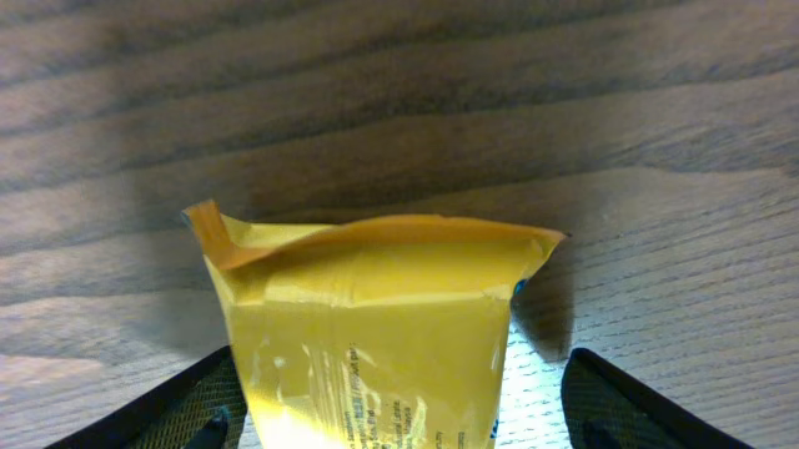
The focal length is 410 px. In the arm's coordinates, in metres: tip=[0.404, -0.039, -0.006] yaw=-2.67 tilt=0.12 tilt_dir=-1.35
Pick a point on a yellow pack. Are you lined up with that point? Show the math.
Yellow pack: pixel (365, 301)
Where the gripper would land: (398, 368)
Offset right in the picture ≈ -0.006 m
Offset up in the picture ≈ 0.030 m
Picture right, in the arm's axes = (cos(yaw), sin(yaw)) = (cos(-2.67), sin(-2.67)) = (-0.891, -0.454)
Picture up, in the arm's axes = (-sin(yaw), cos(yaw)) = (0.454, -0.891)
Move = offset right × picture right + offset up × picture up = -0.006 × (-0.891, -0.454) + 0.030 × (0.454, -0.891) = (0.019, -0.024) m
Goal = tip + move = (0.404, -0.039) + (0.019, -0.024) = (0.423, -0.063) m
Distance to move = √(0.019² + (-0.024)²) = 0.031 m
Lined up (within 0.02 m)? 0.031 ≥ 0.02, so no
